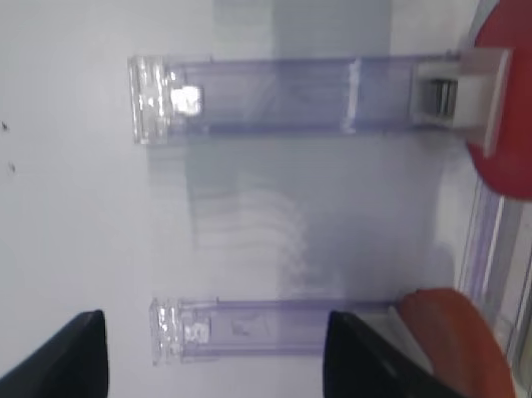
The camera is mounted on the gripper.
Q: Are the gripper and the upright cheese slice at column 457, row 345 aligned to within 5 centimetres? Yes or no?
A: no
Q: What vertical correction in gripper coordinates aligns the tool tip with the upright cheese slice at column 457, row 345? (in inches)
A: It's 1.8 inches down.
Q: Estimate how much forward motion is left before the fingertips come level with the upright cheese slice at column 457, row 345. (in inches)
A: 2.2 inches more.
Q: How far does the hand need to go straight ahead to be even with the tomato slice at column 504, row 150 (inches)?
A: 3.1 inches in the pointing direction.
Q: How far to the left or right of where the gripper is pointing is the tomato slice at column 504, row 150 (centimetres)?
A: I'd say 10.9 centimetres right.
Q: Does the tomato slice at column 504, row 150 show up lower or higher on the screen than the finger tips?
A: In the image, the tomato slice at column 504, row 150 appears higher than the finger tips.
